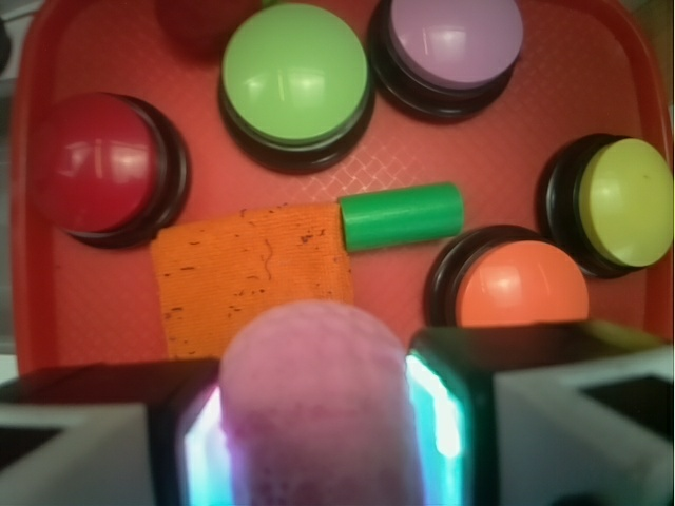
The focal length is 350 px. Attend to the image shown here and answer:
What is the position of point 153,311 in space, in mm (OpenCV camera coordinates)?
(-97, 31, 199)

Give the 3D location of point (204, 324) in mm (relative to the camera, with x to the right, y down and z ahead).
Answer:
(-62, 35, 185)

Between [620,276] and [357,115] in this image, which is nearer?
[357,115]

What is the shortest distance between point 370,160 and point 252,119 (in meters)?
0.071

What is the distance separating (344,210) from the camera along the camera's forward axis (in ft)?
0.571

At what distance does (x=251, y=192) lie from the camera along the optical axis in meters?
0.198

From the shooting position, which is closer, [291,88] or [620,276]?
[291,88]

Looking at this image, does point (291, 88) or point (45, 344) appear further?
point (45, 344)

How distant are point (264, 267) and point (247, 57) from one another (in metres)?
0.104

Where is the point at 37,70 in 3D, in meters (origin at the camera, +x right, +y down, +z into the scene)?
(-0.166, -0.110, 0.184)

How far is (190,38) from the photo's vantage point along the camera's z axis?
0.587 feet

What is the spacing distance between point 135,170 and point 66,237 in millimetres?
74

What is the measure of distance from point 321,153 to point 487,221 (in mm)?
106

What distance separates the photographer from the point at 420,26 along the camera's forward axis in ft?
0.544

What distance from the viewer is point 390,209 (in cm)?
17.5

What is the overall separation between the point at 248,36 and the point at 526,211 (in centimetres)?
18.1

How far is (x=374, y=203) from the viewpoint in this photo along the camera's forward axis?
0.575ft

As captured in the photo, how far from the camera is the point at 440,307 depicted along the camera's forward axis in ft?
0.614

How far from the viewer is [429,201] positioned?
17.6 centimetres

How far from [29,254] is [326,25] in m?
0.202

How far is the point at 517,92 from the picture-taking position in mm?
201
